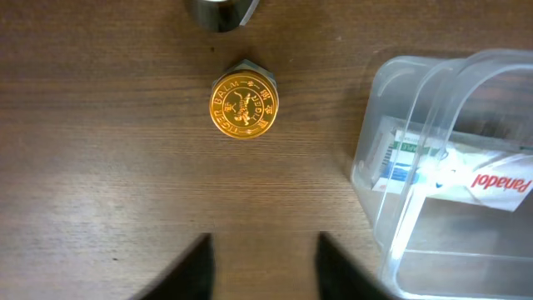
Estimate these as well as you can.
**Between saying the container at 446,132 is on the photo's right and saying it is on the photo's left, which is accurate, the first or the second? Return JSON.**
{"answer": "the first"}

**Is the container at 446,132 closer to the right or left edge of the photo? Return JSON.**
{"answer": "right"}

